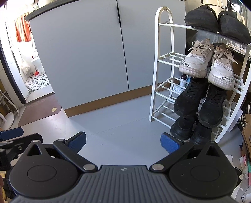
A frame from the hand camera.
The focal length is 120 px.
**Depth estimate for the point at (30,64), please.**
around 191.1 cm

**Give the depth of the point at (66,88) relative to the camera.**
around 66.5 cm

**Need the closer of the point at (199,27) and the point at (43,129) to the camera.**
the point at (199,27)

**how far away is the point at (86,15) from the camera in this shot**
around 43.9 cm

